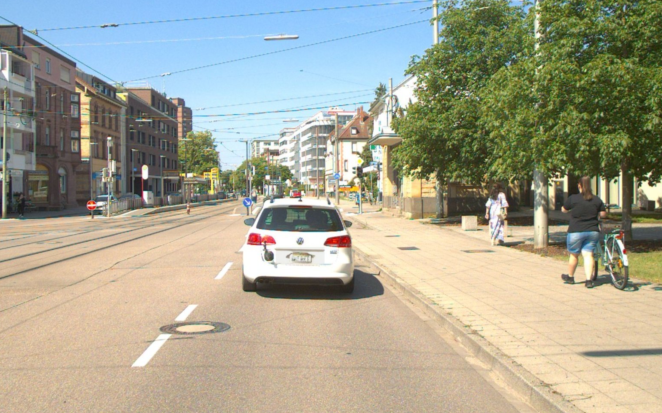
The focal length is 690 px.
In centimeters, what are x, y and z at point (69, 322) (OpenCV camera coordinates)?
(-321, 136, 849)

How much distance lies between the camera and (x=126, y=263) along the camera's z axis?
625 inches

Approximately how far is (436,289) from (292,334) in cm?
364

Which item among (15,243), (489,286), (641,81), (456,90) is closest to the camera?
(489,286)

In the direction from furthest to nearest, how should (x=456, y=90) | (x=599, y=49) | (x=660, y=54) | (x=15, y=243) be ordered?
(x=456, y=90), (x=15, y=243), (x=660, y=54), (x=599, y=49)

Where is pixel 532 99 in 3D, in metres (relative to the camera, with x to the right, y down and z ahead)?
(5.20, -2.64, 18.01)

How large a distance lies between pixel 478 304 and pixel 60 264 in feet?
35.0

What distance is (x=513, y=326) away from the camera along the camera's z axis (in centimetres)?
765

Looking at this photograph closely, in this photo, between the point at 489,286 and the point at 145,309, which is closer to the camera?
the point at 145,309

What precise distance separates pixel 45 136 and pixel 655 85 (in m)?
59.0

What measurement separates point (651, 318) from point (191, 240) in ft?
57.9

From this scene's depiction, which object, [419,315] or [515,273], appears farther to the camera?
[515,273]

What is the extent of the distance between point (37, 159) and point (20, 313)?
2031 inches

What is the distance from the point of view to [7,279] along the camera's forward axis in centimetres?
1306

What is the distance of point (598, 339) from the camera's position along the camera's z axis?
674 cm

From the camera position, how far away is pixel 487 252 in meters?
16.5

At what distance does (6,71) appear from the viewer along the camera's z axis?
51.3m

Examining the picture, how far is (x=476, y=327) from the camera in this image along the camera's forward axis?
7.60 m

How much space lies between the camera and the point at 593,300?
8977 millimetres

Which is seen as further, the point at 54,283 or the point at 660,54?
the point at 660,54

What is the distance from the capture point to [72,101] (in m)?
70.9

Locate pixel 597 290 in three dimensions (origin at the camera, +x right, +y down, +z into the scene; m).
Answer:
(3.71, 1.11, 9.81)

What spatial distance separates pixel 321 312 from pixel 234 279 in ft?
12.6
